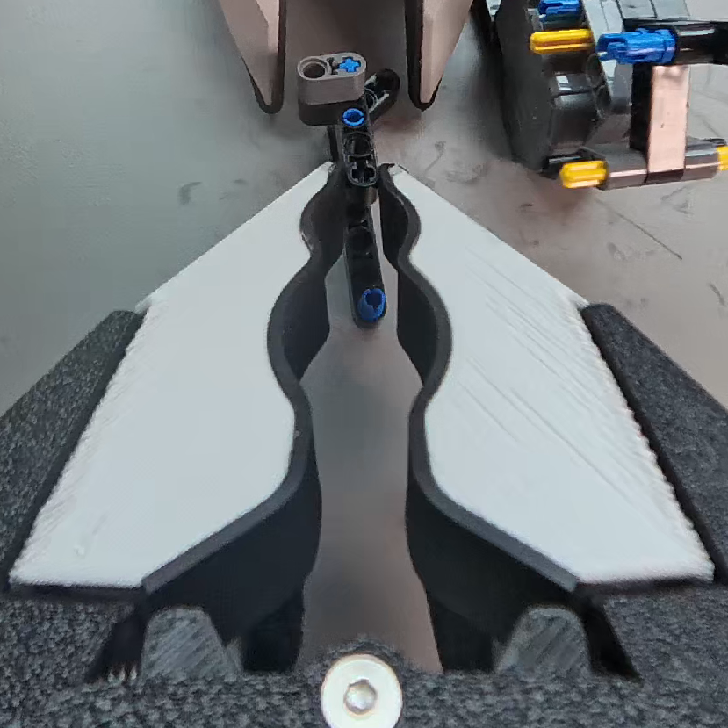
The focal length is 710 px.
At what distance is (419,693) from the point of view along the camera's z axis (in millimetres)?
57

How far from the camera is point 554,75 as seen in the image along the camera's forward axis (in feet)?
0.49

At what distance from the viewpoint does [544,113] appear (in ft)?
0.51

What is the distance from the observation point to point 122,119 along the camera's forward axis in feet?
0.56

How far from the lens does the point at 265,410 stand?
83 millimetres

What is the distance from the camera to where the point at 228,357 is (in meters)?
0.09

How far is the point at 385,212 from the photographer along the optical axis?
5.05 inches
